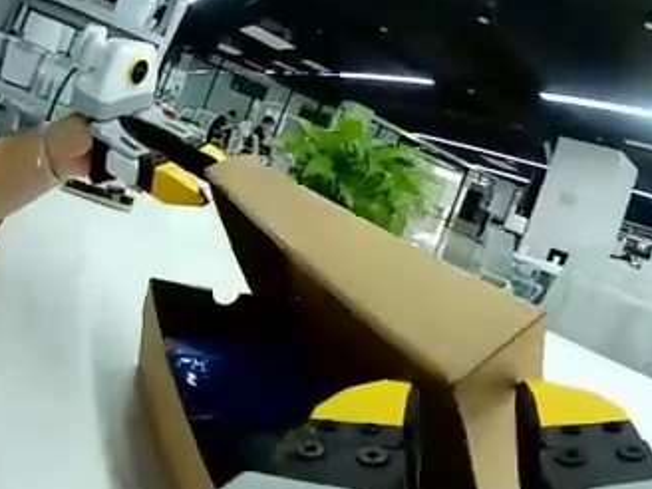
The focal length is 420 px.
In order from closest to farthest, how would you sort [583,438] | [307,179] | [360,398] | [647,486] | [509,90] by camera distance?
1. [647,486]
2. [583,438]
3. [360,398]
4. [307,179]
5. [509,90]

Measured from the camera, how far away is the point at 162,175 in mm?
309

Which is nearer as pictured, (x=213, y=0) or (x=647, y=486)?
(x=647, y=486)

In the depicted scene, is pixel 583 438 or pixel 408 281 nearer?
pixel 583 438

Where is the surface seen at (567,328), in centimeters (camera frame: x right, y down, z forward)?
(69.7, 27.3, 108.0)

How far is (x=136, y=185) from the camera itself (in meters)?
0.319

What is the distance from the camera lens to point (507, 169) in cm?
479.2

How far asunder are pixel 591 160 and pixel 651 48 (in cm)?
236.6

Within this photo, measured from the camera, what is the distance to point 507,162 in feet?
15.571

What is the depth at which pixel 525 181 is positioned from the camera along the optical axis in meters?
4.737

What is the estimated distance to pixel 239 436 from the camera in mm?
263

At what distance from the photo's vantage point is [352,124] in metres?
0.850

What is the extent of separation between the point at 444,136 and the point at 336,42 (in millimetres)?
1888

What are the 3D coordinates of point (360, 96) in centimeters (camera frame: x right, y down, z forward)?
(41.6, -198.3, 540.0)

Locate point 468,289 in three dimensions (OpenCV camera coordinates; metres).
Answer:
(0.044, 0.015, 0.127)

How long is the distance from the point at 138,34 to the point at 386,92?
3.744 metres

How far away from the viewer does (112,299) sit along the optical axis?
446 millimetres

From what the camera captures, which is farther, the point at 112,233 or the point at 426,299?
the point at 112,233

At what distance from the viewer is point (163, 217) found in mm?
823

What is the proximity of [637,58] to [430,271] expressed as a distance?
356.7cm

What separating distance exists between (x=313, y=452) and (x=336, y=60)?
5842 mm

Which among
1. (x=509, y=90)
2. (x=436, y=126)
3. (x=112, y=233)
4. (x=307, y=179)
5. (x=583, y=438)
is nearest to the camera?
(x=583, y=438)

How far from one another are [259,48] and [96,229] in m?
5.288
